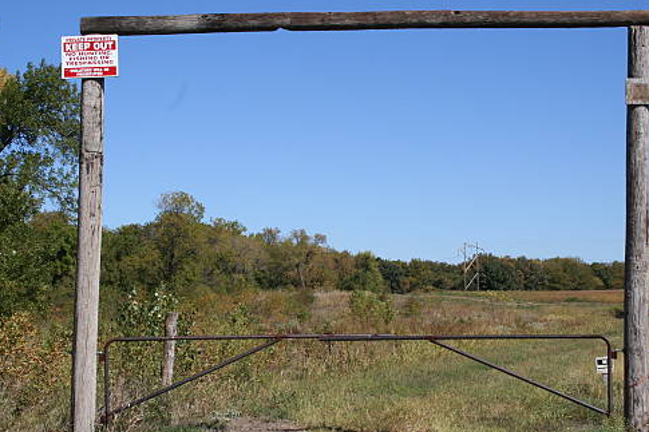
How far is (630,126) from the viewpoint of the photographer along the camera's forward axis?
7.74 m

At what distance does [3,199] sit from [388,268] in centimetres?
5886

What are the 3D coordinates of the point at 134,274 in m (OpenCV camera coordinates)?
(-8.57, 2.66, 36.56)

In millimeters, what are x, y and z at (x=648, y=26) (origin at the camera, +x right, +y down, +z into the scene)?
(3126, -1834, 7726)

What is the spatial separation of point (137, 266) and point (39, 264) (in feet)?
52.9

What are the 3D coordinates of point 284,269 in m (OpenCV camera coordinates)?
(-3.13, 4.18, 62.89)

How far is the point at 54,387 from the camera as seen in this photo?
35.2 ft

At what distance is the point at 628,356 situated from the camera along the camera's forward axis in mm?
7667

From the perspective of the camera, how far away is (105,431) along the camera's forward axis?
26.9 ft

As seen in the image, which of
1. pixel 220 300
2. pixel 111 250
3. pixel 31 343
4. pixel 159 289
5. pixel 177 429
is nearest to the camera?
pixel 177 429

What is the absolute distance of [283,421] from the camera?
10011 millimetres

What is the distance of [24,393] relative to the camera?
33.5ft

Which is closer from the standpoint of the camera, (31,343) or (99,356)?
(99,356)

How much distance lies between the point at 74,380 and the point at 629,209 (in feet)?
18.7

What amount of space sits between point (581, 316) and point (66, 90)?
91.4 feet

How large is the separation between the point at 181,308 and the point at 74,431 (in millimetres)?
6950

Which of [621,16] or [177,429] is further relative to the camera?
[177,429]

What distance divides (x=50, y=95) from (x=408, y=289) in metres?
51.8

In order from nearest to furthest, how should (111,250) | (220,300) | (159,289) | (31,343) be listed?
(31,343) < (159,289) < (220,300) < (111,250)

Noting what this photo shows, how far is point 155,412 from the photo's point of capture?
9.47 m

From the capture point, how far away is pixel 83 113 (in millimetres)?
8276

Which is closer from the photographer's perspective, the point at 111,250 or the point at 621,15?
the point at 621,15

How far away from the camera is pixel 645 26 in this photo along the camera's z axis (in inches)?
304
